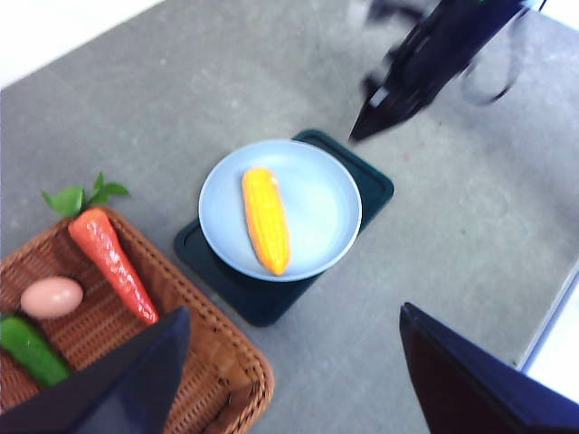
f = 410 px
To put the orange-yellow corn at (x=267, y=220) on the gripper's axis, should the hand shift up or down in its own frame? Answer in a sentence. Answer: To aim directly at the orange-yellow corn at (x=267, y=220), the end effector must shift, in its own frame, down.
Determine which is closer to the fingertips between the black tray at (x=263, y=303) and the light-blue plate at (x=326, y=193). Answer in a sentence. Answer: If you compare the black tray at (x=263, y=303) and the light-blue plate at (x=326, y=193), the one nearest the gripper jaws is the black tray.
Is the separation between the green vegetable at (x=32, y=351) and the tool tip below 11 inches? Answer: No.
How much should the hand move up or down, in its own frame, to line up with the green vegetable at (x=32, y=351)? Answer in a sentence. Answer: The up/down offset of the green vegetable at (x=32, y=351) from the tool axis, in the tool frame, is 7.6 inches down.
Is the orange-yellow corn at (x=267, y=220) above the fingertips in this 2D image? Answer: Yes.
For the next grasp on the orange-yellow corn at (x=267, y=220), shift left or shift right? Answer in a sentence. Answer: To reach the orange-yellow corn at (x=267, y=220), the hand has to go left.
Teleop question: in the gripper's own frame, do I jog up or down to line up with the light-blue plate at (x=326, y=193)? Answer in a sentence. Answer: For pointing at the light-blue plate at (x=326, y=193), the required vertical shift in the gripper's own frame is down.
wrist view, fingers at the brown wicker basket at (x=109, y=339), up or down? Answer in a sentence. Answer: To point right at the brown wicker basket at (x=109, y=339), the image-frame shift for the gripper is down.
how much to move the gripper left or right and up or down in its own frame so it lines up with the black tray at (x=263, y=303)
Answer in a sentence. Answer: Aligning the claw with the black tray at (x=263, y=303) in the gripper's frame takes 1.5 inches left and 7.4 inches down.
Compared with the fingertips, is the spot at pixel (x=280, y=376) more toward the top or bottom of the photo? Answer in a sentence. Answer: The spot at pixel (x=280, y=376) is nearer the bottom of the photo than the fingertips.
